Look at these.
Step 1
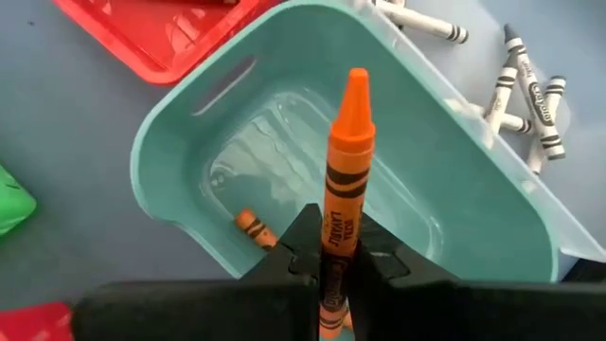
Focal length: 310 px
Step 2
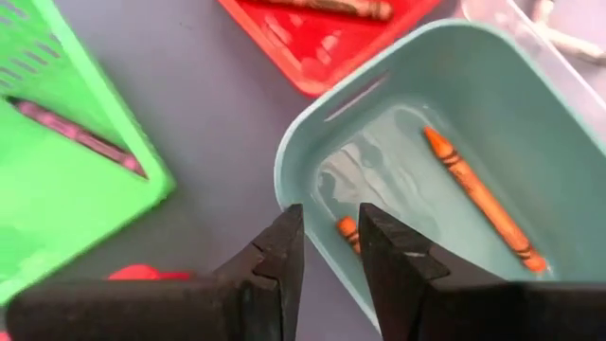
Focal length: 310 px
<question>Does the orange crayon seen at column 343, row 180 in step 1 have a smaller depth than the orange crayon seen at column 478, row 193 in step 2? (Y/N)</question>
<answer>Y.</answer>
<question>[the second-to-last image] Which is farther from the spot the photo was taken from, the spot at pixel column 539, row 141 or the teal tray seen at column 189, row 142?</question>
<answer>spot at pixel column 539, row 141</answer>
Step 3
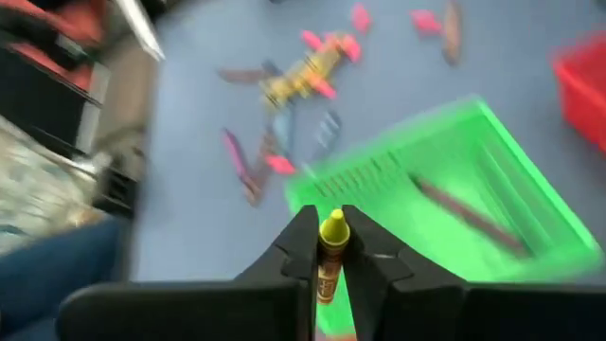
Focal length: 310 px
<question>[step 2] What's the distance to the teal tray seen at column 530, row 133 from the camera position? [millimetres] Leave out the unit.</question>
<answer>127</answer>
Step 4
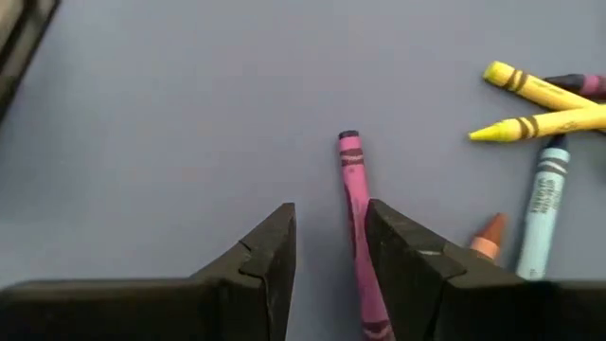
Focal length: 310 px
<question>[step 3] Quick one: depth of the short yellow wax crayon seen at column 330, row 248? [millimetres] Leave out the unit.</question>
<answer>86</answer>
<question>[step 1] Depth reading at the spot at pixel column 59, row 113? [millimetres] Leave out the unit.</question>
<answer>145</answer>
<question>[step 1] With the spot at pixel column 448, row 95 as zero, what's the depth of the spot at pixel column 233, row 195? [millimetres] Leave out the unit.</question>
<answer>40</answer>
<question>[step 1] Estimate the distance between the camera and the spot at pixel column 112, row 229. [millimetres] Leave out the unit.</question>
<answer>145</answer>
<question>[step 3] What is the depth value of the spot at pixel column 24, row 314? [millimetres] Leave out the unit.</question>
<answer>405</answer>
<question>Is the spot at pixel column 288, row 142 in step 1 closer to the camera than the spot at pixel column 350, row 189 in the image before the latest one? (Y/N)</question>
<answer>Y.</answer>
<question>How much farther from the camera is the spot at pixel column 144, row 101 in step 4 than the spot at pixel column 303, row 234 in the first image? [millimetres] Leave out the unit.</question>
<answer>52</answer>
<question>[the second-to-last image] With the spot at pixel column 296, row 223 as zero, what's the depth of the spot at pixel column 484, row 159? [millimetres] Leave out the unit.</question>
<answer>137</answer>
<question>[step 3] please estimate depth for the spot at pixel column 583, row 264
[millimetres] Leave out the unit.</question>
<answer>190</answer>
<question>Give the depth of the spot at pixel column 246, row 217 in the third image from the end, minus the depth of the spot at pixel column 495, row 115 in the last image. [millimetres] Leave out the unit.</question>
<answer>32</answer>
